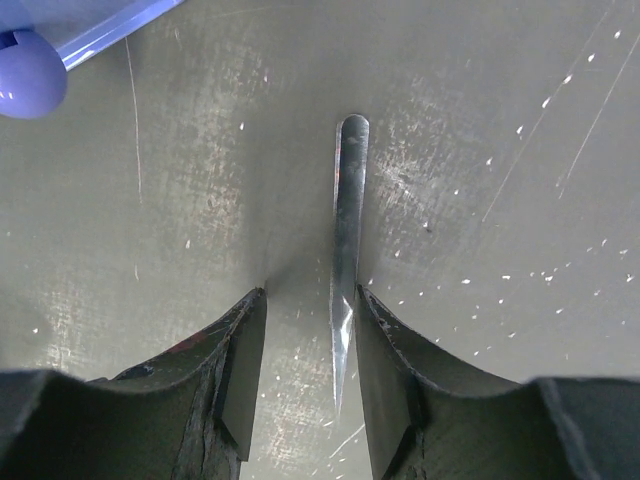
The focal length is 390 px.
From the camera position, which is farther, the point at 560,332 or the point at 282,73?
the point at 560,332

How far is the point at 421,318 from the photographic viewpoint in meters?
0.162

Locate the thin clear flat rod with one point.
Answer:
(348, 200)

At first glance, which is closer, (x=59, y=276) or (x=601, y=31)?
(x=601, y=31)

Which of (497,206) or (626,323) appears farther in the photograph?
(626,323)

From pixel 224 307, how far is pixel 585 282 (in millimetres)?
146

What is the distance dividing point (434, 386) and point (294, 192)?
89 mm

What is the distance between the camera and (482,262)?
151 millimetres

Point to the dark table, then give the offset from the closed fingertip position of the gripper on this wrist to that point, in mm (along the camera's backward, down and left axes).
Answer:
(520,150), offset (17, -52, -72)

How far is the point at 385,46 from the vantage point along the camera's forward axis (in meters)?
0.117

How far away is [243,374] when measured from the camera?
0.099 meters

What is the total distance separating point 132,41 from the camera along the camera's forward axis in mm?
115

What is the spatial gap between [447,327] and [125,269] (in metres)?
0.131

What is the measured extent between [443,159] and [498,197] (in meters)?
0.026

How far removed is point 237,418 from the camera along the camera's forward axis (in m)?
0.093

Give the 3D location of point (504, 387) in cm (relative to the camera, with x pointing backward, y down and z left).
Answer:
(-6.6, 2.4, -3.1)

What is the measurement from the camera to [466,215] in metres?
0.142

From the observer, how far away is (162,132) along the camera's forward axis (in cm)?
12.7

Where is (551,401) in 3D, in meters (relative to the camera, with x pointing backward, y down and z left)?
(-0.033, 0.013, -0.020)

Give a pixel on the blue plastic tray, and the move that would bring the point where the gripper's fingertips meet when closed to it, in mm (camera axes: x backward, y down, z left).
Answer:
[120, 28], offset (42, -79, 51)
